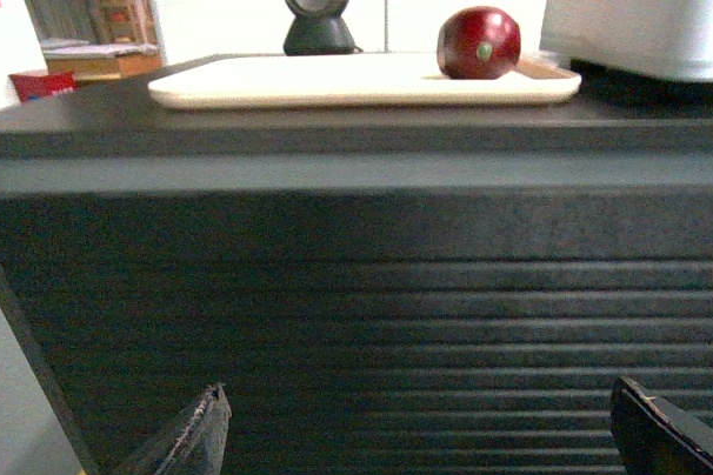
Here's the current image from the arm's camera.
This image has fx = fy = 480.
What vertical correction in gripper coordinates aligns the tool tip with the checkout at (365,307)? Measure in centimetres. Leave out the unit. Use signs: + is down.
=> 10.3
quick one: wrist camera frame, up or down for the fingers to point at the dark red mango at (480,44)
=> up
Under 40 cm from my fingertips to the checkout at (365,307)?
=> Yep.
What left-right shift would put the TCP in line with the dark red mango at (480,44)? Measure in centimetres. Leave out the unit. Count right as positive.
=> 6.9
